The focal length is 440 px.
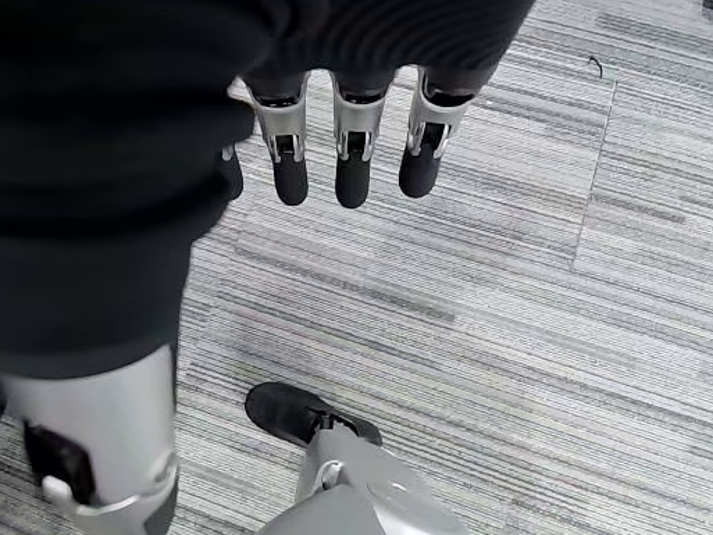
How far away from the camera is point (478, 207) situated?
639 mm

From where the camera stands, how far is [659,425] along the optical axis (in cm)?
56.5

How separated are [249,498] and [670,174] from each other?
0.715 metres

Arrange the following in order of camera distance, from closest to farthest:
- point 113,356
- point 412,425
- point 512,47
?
point 113,356 → point 412,425 → point 512,47

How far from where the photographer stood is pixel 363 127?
0.504 ft

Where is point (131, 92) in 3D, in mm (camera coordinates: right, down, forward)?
(-30, -23, 58)

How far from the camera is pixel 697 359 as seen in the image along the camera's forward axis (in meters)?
0.587

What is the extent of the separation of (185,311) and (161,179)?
56.7 centimetres

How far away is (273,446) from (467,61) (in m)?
0.543

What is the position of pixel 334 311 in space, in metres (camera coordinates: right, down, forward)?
(-0.031, 0.061, 0.595)

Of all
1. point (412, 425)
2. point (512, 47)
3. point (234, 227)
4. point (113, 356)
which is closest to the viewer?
point (113, 356)

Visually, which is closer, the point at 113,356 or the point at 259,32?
the point at 259,32

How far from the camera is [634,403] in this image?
1.875ft

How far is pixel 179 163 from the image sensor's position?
68mm

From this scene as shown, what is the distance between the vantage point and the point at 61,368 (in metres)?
0.086

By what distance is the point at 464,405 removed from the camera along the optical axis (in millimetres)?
568

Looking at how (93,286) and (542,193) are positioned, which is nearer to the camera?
(93,286)

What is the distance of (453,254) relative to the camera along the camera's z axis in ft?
2.036

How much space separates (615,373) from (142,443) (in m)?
0.620

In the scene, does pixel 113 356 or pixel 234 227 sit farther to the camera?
pixel 234 227

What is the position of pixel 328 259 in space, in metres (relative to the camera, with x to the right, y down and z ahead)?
(-0.039, -0.012, 0.614)

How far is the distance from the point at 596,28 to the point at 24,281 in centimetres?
84.0

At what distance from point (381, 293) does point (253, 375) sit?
20.6 cm
